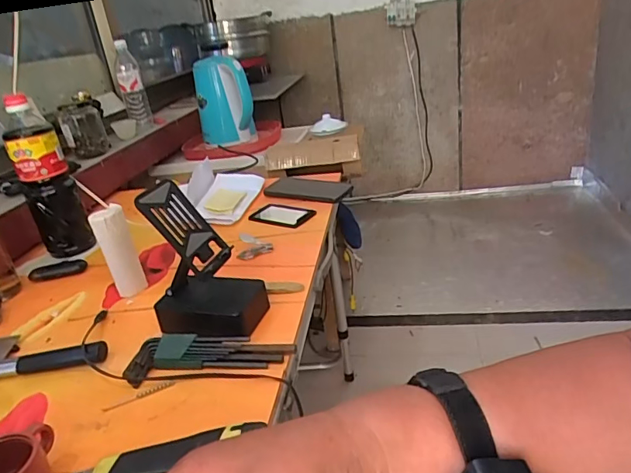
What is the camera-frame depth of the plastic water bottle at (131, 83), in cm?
127.2
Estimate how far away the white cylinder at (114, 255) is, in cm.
66.8
